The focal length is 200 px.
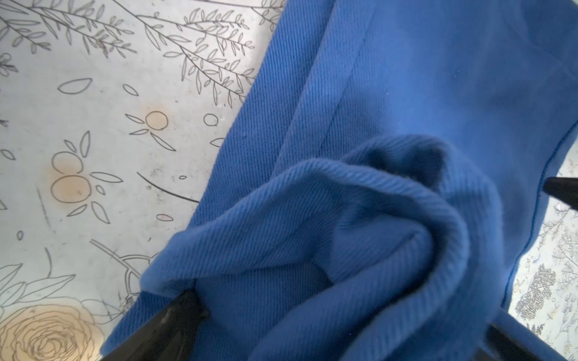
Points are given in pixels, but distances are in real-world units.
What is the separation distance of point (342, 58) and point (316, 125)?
0.031 metres

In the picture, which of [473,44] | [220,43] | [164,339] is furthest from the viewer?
[473,44]

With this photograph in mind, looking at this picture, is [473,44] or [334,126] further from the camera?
[473,44]

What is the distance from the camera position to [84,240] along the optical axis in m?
0.086

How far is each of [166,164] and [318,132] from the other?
7.1 cm

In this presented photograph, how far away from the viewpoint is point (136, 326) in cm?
8.2

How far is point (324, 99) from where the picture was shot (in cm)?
9.3

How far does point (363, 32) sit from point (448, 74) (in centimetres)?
6.1

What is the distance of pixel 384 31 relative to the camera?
0.098m

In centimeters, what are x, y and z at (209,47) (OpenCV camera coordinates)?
(-3.8, -5.7, 9.3)

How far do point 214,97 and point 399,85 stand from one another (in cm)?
9.2

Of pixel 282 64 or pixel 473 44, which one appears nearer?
pixel 282 64

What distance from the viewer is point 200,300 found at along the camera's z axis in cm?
9.2

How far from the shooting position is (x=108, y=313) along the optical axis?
0.091 m

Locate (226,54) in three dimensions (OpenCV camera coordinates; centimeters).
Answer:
(-3.1, -5.6, 9.5)

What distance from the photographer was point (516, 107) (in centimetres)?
13.5

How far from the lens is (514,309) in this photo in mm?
205

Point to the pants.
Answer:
(406,78)
